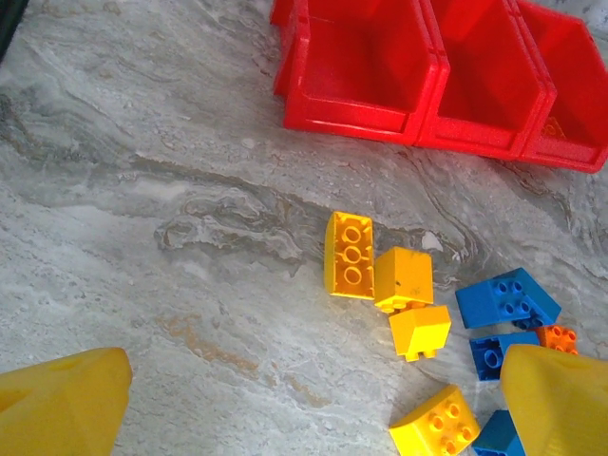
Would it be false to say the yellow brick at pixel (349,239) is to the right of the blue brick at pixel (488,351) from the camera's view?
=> Yes
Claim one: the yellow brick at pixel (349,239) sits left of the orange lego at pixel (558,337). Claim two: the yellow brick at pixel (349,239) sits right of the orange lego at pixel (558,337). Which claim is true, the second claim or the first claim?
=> The first claim
